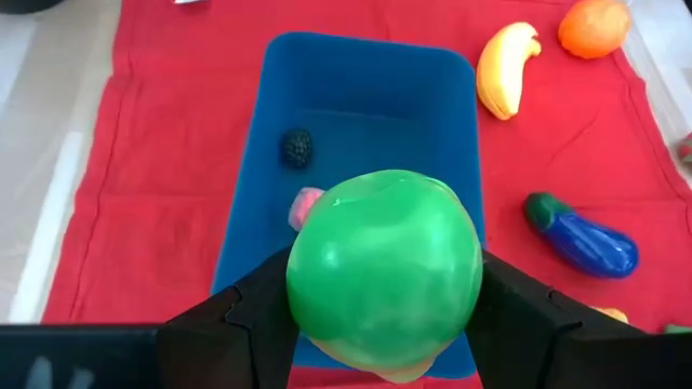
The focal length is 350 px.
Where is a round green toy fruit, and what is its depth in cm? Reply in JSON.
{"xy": [384, 267], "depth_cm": 7.0}
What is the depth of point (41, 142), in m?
0.245
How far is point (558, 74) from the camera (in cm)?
30.5
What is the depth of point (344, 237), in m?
0.074
